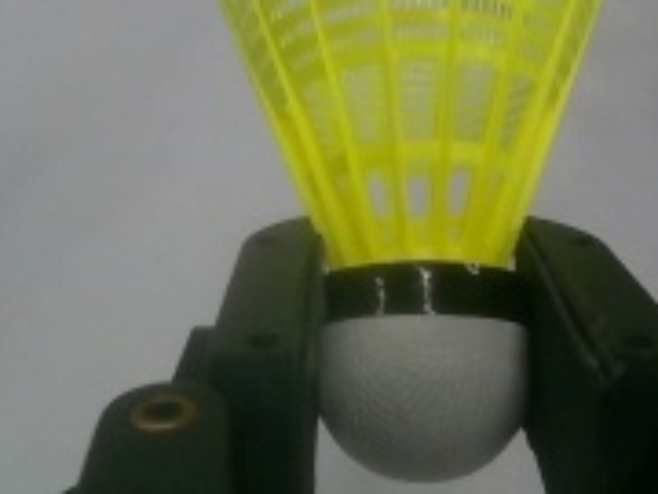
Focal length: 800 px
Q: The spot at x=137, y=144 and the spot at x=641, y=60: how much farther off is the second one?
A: about 7.5 centimeters
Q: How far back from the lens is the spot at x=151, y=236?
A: about 26.1 centimeters
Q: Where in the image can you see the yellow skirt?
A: x=414, y=56
